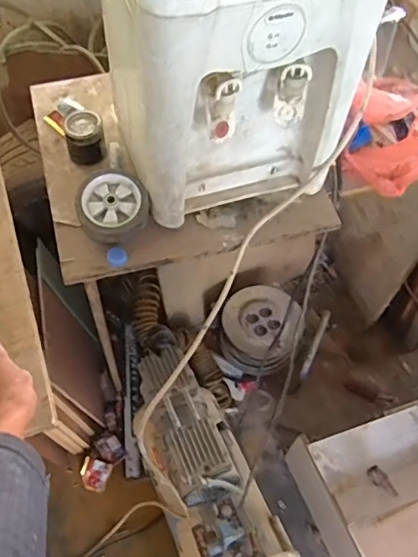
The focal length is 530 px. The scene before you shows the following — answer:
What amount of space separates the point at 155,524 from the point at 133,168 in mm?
896

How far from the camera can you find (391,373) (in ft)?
5.252

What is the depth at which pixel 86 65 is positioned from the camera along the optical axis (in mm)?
1245

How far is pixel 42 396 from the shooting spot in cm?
64.7

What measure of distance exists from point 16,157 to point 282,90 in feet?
2.442

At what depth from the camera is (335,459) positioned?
3.994 ft

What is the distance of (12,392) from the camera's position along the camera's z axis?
1.772 ft

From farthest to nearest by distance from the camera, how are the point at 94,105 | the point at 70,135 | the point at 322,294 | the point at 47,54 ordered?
the point at 322,294 → the point at 47,54 → the point at 94,105 → the point at 70,135

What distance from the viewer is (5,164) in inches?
49.06

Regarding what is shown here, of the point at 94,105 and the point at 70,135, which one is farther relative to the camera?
the point at 94,105

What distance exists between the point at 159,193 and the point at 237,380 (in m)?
0.815

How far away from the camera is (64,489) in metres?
1.322

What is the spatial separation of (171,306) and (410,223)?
26.50 inches

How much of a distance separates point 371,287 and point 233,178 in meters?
0.820

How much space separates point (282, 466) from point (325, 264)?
64.5 centimetres

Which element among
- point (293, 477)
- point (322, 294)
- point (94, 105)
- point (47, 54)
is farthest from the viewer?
point (322, 294)

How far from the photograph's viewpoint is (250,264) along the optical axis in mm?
1623

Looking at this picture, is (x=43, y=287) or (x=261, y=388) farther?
(x=261, y=388)

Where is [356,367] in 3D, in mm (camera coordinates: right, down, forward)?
(424, 265, 1567)

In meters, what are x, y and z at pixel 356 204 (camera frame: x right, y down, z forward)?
(0.394, -0.193, 1.518)

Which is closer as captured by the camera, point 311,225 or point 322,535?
point 311,225

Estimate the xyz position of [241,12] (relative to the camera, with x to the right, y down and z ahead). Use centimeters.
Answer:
(3.1, -28.5, 61.0)

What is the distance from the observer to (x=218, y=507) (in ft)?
3.165
